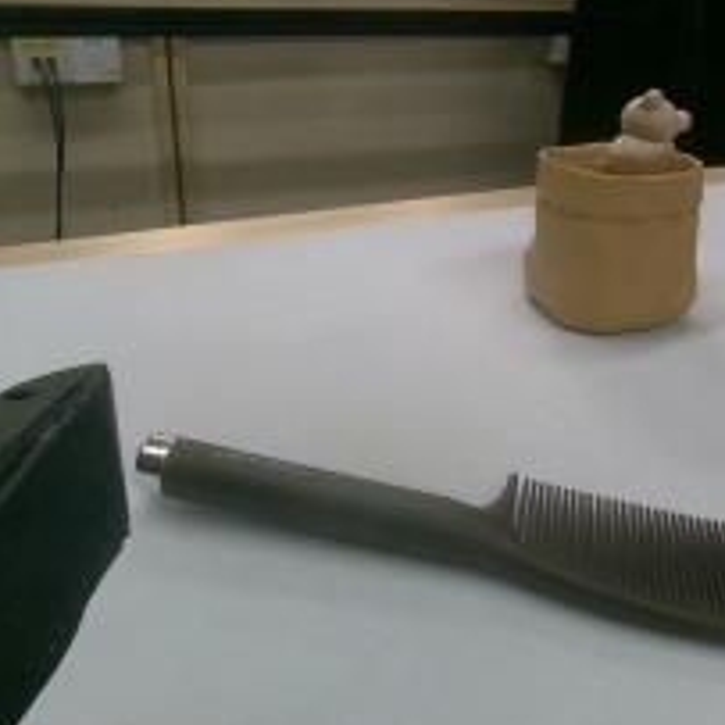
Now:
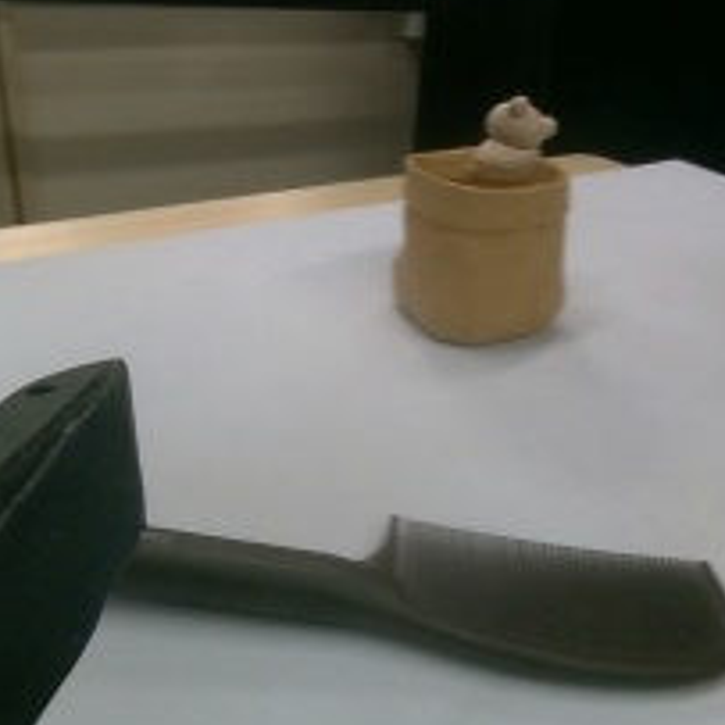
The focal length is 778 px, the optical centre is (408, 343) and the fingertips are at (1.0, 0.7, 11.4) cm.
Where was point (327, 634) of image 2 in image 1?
[446, 572]
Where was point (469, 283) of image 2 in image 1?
[598, 272]
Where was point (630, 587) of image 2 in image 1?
out of view
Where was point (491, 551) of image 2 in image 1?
[605, 512]
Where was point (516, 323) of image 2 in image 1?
[646, 312]
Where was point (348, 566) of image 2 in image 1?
[469, 511]
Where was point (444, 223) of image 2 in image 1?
[575, 211]
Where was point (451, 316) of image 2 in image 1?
[580, 304]
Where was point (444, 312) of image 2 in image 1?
[573, 300]
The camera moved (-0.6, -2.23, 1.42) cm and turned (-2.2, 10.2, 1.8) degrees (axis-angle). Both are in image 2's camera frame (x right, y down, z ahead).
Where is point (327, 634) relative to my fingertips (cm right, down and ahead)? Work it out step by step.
Same point in image 1: (446, 572)
Lens distortion: small
With the camera's turn undone = (446, 572) rotated by (2.2, -10.2, -1.8) degrees = (314, 542)
Parallax in y = 542 - 634 = -92 px
Pixels from centre = 542 - 343 = 199 px
Depth = (focal length × move down - pixels from centre × move ahead) / parallax = (778 × (-2.23) - 199 × 1.42) / (-92) = (-1734.94 - 282.58) / (-92) = -2017.52 / (-92) = 21.9 cm
Right of the camera = (x - centre x) × depth / focal length = (327 - 408) × 21.9 / 778 = -2.3 cm
Down from the camera = (y - centre y) × depth / focal length = (634 - 343) × 21.9 / 778 = 8.2 cm
From the fingertips = (right, down, depth) - fingertips = (-2.3, 8.2, 21.9) - (1.0, 0.7, 11.4) = (-3.3, 7.5, 10.5) cm
Between the fingers? no
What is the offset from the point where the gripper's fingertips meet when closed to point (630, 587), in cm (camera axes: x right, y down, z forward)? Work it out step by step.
Same point in image 1: out of view, so can't triangulate
Depth by eye ≈ 23.6 cm
Right of the camera = (x - centre x) × depth / focal length = (630 - 408) × 23.6 / 778 = 6.7 cm
Down from the camera = (y - centre y) × depth / focal length = (587 - 343) × 23.6 / 778 = 7.4 cm
From the fingertips = (right, down, depth) - fingertips = (6.7, 7.4, 23.6) - (1.0, 0.7, 11.4) = (5.7, 6.7, 12.2) cm
Between the fingers? no
